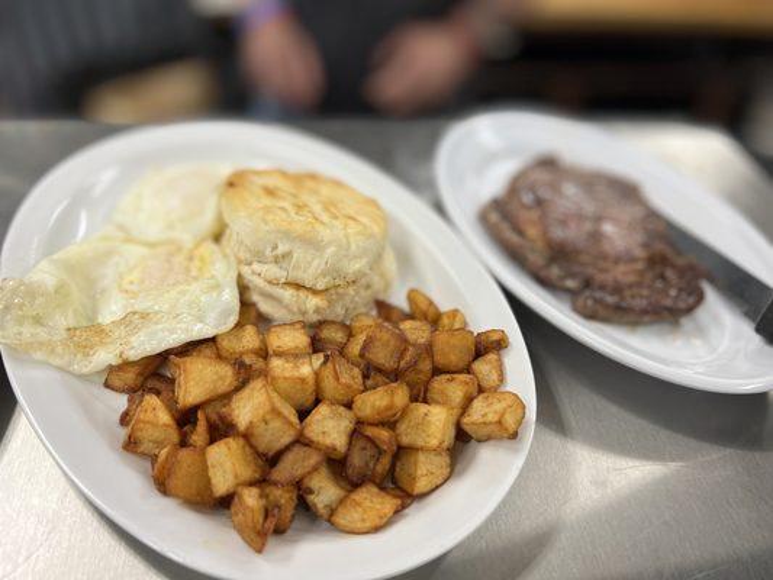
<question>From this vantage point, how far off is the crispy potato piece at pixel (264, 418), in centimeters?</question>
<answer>The crispy potato piece at pixel (264, 418) sits about 48.6 cm away.</answer>
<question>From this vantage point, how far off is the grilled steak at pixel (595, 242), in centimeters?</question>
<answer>The grilled steak at pixel (595, 242) sits about 63.7 cm away.</answer>
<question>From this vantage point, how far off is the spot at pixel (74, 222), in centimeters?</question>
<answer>The spot at pixel (74, 222) sits about 59.3 cm away.</answer>
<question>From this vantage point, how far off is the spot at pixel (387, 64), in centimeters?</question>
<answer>The spot at pixel (387, 64) sits about 90.5 cm away.</answer>
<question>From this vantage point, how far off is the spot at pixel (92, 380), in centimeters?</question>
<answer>The spot at pixel (92, 380) sits about 51.9 cm away.</answer>
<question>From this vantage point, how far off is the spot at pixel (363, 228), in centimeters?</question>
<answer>The spot at pixel (363, 228) sits about 56.4 cm away.</answer>
